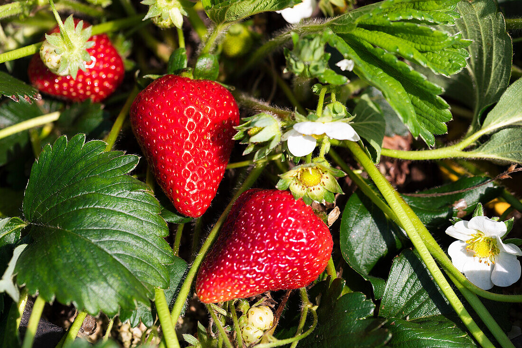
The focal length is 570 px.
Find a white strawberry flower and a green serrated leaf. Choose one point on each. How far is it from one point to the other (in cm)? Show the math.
White strawberry flower: pixel (314, 132), depth ≈ 16.4 cm
Green serrated leaf: pixel (91, 230), depth ≈ 17.3 cm
Difference across the image ≈ 7.3 cm
Depth difference = 17.3 − 16.4 = 0.9 cm
Total distance = √(difference across the image² + depth difference²) = √(7.3² + 0.9²) = 7.4 cm
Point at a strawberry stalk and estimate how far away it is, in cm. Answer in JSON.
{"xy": [208, 245], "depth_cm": 19.3}
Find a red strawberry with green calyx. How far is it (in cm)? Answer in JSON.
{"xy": [186, 137], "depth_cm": 18.4}
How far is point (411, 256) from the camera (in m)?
0.197
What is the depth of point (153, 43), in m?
0.262
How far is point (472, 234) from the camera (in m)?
0.193
